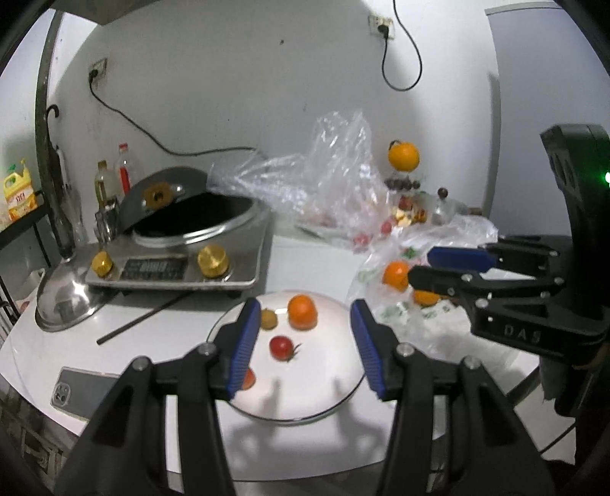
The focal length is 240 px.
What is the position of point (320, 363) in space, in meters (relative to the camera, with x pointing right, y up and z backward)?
(0.018, -0.127, -0.232)

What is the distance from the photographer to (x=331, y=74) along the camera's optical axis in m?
0.57

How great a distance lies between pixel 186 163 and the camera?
0.63m

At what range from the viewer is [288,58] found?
53.0cm

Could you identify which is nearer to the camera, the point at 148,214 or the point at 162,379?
the point at 162,379

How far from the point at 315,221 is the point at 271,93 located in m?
0.43

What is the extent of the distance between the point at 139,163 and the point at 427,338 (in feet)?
2.79

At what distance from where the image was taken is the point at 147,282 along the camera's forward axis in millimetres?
274

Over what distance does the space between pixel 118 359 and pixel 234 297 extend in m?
0.21

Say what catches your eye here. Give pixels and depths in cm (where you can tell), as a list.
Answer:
- white plate (328, 397): 18.8 cm
- phone (88, 393)
- steel lid (65, 301)
- black wok (190, 216): 38.3 cm

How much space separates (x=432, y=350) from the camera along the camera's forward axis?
0.765 feet

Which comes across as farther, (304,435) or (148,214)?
(148,214)

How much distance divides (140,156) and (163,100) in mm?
198

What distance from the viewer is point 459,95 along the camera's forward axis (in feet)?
2.01

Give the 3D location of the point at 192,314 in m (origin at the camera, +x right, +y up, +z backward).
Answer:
(-0.163, -0.101, -0.308)

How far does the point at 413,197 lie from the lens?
0.56 meters

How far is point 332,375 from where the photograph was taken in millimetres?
215

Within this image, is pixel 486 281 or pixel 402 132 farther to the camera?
pixel 402 132
